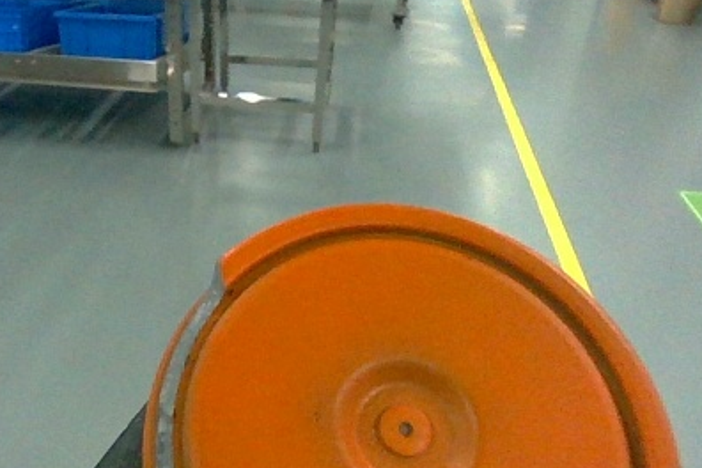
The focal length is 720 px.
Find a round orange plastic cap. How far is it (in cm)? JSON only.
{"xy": [412, 458], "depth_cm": 6.7}
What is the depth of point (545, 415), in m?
0.066
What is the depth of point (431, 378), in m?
0.068
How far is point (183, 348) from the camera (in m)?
0.070
